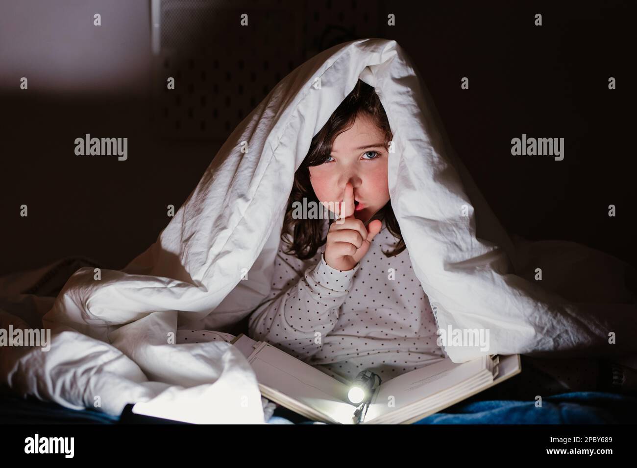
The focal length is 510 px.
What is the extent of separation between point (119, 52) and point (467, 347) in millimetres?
1086

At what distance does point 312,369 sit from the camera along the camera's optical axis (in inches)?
31.0

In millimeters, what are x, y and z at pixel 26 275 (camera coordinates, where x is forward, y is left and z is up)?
(1020, 587, -83)

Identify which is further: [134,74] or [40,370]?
[134,74]

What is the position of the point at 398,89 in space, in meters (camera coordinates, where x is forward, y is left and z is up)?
(0.75, -0.12, 0.22)

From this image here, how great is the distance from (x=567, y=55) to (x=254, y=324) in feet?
3.47

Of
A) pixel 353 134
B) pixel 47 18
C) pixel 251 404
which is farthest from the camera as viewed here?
pixel 47 18

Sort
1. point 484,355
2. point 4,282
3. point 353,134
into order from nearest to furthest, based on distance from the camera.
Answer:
1. point 484,355
2. point 353,134
3. point 4,282

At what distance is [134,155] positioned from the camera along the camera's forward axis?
1.30m

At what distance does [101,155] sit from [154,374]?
83 cm

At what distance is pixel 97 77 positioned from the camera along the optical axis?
1265 millimetres

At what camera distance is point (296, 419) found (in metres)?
0.68

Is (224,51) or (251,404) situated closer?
(251,404)

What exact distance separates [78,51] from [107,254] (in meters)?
0.51

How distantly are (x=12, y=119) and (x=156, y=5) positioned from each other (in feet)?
1.51

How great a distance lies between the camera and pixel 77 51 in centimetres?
125

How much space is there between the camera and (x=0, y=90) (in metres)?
1.26

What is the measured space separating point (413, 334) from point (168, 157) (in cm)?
79

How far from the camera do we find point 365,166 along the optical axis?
2.75 feet

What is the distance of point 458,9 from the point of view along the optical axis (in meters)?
1.29

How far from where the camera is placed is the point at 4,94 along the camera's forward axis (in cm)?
126

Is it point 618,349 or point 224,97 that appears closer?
point 618,349

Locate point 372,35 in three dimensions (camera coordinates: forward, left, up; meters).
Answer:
(1.26, -0.13, 0.50)
